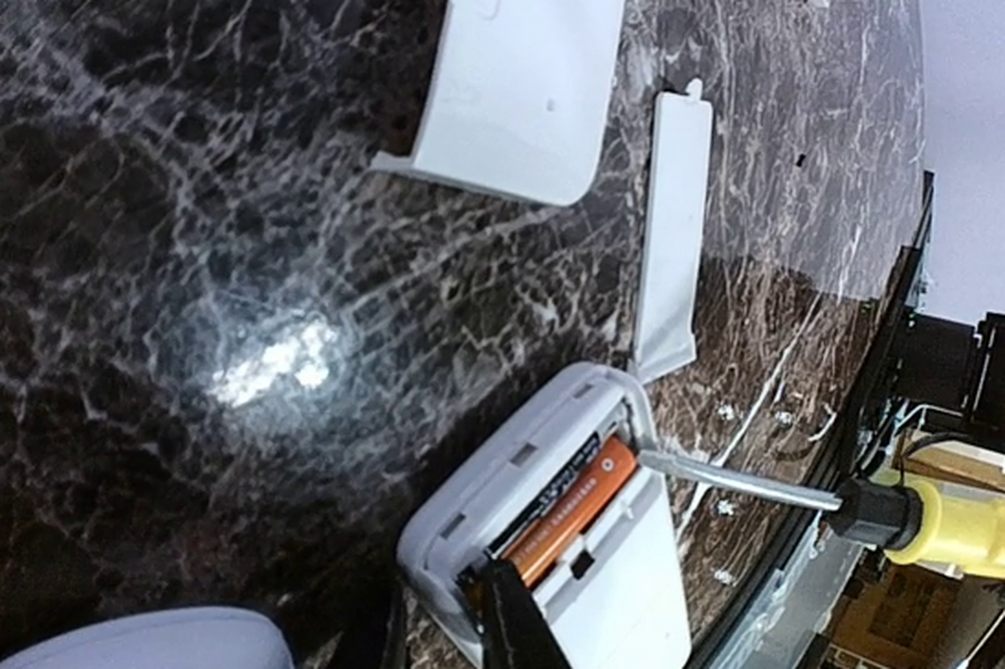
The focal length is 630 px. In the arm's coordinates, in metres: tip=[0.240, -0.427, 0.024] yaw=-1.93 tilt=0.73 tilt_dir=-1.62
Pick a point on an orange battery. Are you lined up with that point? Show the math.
Orange battery: at (534, 552)
Where the gripper would land if lowered straight down: (446, 586)
Gap right in the image ~ 0.016 m
Gap up in the image ~ 0.001 m
Image right, in the arm's axes = (cos(yaw), sin(yaw)) = (cos(-1.93), sin(-1.93)) = (-0.352, -0.936)
Image up, in the arm's axes = (-sin(yaw), cos(yaw)) = (0.936, -0.352)
Move = gap right * image right + gap up * image up = 0.016 * (-0.352, -0.936) + 0.001 * (0.936, -0.352) = (-0.005, -0.015) m
Goal = tip + move = (0.240, -0.427) + (-0.005, -0.015) = (0.235, -0.442) m
Length of the move = sqrt((-0.005)**2 + (-0.015)**2) = 0.016 m
Lined up (within 0.02 m)? 0.016 < 0.02, so yes
